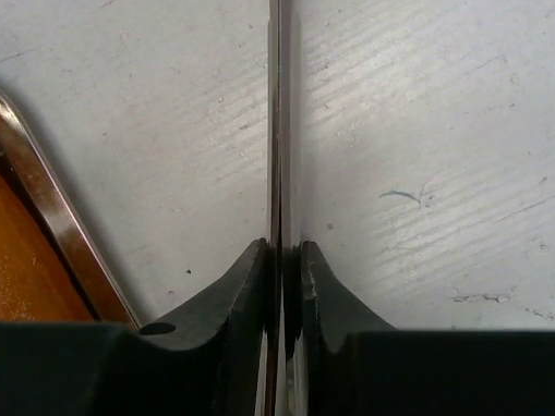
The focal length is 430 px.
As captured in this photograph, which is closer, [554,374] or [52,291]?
[554,374]

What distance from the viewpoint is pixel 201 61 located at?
146 millimetres

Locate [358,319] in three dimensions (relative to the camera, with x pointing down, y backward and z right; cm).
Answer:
(2.2, -8.3, 1.6)

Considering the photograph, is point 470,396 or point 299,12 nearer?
point 470,396

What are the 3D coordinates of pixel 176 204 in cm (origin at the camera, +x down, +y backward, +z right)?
(-0.1, -15.4, -3.6)

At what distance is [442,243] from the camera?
0.474 feet

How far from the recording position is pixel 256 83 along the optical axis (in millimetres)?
144

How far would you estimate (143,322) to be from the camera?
0.162 m

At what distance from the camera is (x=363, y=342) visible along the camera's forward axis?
1.31 inches

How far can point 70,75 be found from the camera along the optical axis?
0.498ft

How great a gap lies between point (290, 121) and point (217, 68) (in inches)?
1.20

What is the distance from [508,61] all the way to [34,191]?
0.541 feet

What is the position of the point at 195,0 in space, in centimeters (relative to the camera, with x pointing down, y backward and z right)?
(-6.9, -14.3, -2.7)

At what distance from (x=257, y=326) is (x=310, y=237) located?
0.048m

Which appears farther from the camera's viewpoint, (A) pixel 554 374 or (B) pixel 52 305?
(B) pixel 52 305

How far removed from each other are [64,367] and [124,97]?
13.3 centimetres

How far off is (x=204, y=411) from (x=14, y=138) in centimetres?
13.0

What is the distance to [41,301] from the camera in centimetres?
15.2

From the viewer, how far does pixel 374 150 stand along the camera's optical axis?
143 mm

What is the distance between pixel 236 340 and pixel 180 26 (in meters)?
0.112

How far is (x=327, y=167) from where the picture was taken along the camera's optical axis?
0.477ft
